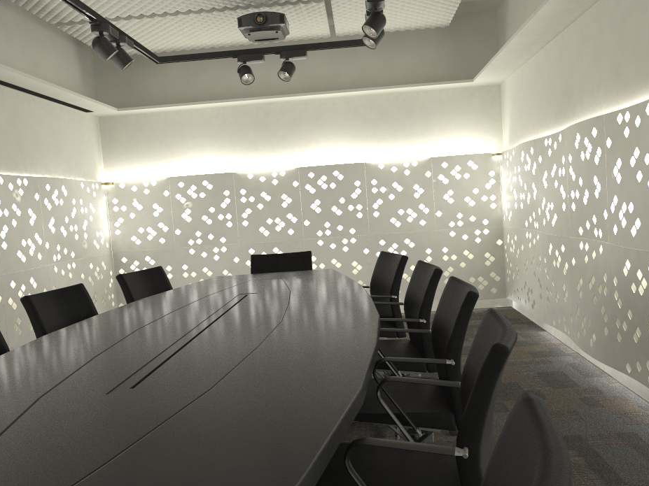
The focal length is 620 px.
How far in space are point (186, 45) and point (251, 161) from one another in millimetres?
1146

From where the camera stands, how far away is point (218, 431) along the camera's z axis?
114 centimetres

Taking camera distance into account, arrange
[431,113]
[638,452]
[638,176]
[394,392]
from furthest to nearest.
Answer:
[431,113], [638,176], [638,452], [394,392]

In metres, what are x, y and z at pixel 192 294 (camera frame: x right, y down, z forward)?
(-0.67, 0.26, 3.13)

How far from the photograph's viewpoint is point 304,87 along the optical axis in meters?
5.69

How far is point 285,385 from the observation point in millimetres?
1399

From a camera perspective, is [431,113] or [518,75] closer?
[518,75]

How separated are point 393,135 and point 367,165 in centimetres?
39

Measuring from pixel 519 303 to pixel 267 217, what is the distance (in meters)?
2.32

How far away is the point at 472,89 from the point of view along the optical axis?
5605mm

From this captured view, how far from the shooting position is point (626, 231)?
9.51 ft

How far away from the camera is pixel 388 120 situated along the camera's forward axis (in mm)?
5667

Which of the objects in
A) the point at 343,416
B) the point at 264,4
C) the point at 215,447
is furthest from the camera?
the point at 264,4

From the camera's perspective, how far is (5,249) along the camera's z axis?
4.05m

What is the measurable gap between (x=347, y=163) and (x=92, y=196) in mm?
2263

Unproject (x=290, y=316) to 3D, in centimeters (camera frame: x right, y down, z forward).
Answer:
(-13, 27, 229)

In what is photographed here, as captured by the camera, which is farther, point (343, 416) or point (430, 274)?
point (430, 274)

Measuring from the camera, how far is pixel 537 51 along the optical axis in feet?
14.3

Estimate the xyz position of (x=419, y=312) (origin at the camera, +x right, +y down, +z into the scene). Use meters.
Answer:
(0.40, 0.30, 2.62)

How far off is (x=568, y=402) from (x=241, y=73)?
276 cm

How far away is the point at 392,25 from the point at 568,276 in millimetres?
2583

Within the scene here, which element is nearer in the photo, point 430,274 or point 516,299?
point 430,274

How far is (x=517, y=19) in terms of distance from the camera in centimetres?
490
